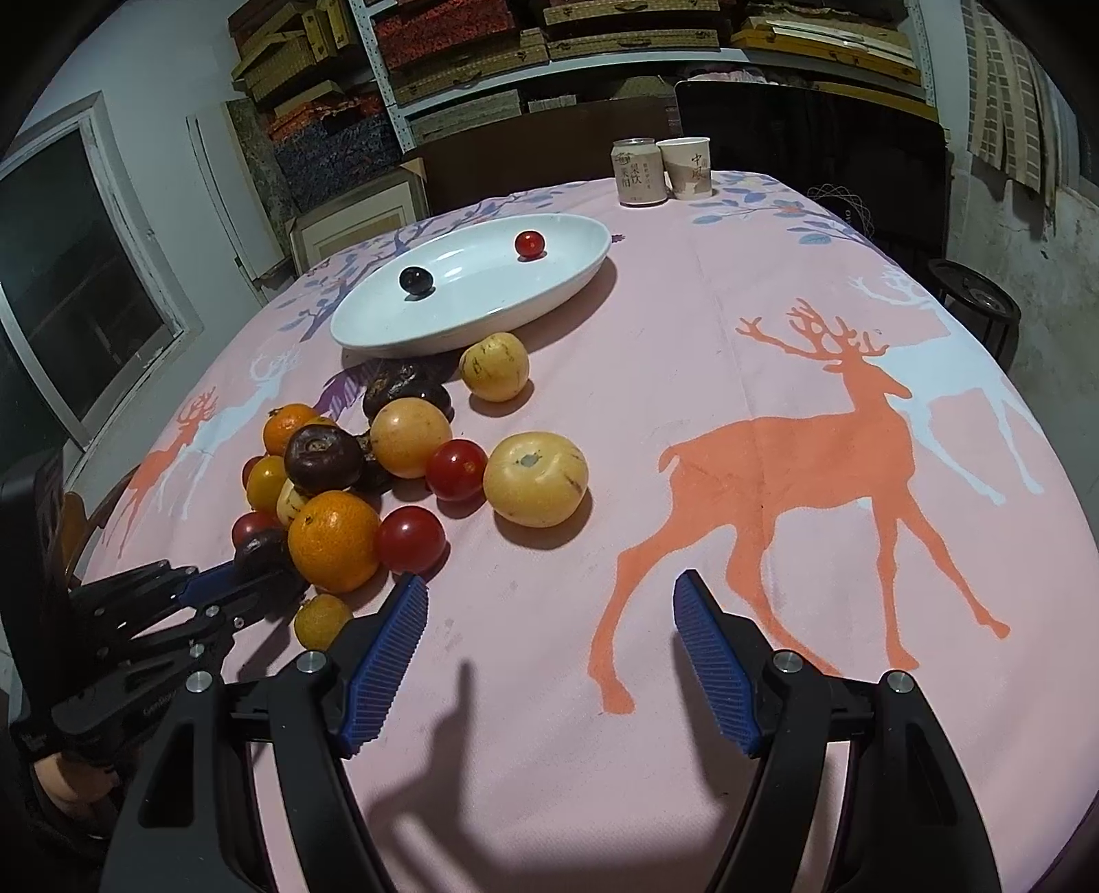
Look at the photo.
Operator: If this image were a map with north pointing up, which of the pale yellow fruit located at (x=494, y=367) or the paper cup would lie further north?
1) the pale yellow fruit
2) the paper cup
Robot: 2
Operator: Suppose the robot picks up the pale yellow fruit located at (x=494, y=367), then the paper cup. Which way does its hand move between the picks, left or right?
1) left
2) right
Robot: 2
Operator: Using column numbers that increase to the right, is the column of the pale yellow fruit located at (x=494, y=367) the smaller number compared with the paper cup?
1) yes
2) no
Robot: 1
Operator: Suppose the red tomato located at (x=455, y=466) were placed in the paper cup's spot. Would it appear larger in the camera image than it does now?
1) yes
2) no
Robot: 2
